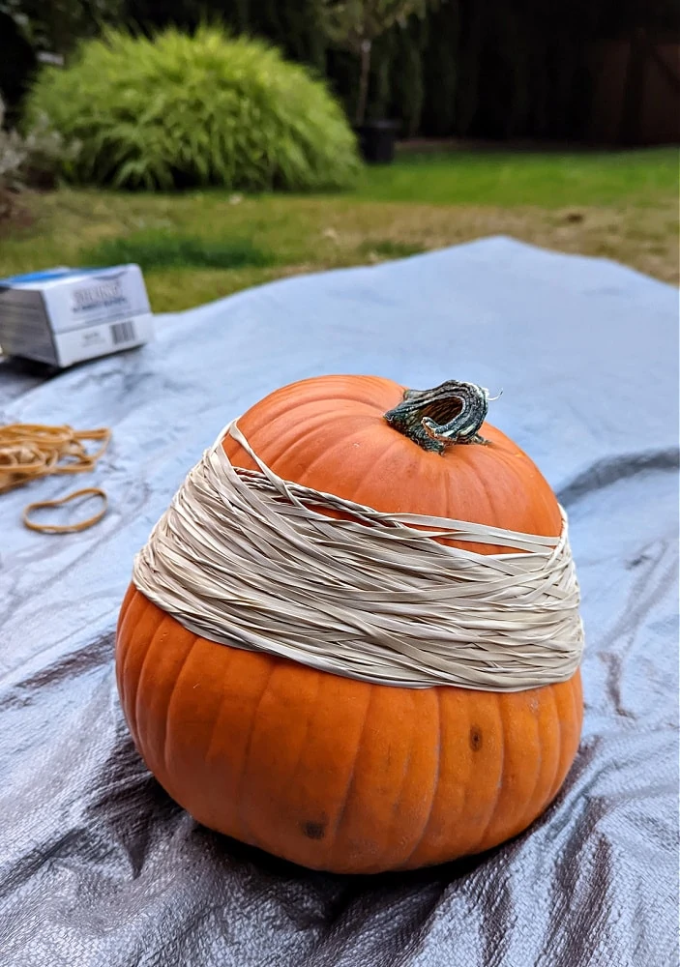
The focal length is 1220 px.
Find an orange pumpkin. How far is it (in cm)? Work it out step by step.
Location: (333, 724)
Edges: (321, 867), (395, 384)
Apparent size = sqrt((395 - 321)^2 + (867 - 384)^2) = 489 px
True size: about 25.0 cm
Distance = focal length * true size / apparent size = 1220 * 25.0 / 489 = 62.4 cm
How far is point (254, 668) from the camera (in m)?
0.614
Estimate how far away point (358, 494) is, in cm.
62.1
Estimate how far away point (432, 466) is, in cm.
63.6
